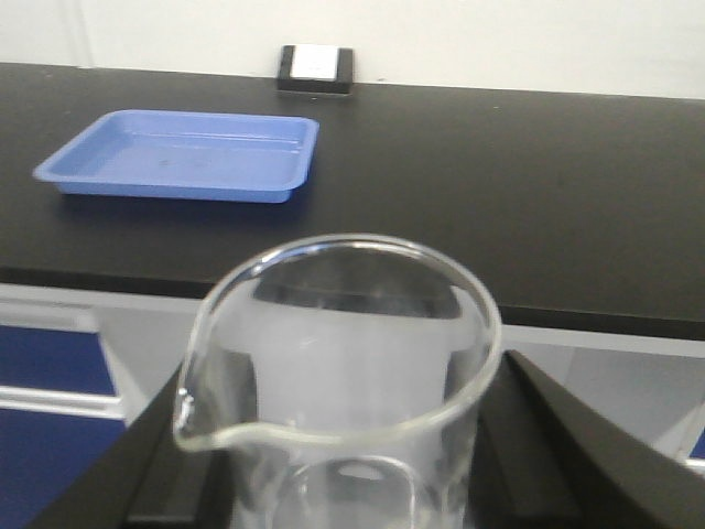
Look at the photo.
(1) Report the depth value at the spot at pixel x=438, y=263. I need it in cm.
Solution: approx. 12.0 centimetres
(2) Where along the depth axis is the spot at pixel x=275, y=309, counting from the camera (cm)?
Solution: approx. 11.9 centimetres
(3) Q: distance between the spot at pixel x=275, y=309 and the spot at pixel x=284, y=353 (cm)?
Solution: approx. 1.0 centimetres
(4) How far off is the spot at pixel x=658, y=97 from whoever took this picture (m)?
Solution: approx. 1.092 metres
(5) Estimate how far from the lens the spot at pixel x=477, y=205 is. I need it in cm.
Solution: approx. 68.5 centimetres
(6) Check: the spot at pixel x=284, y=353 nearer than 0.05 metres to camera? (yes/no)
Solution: no
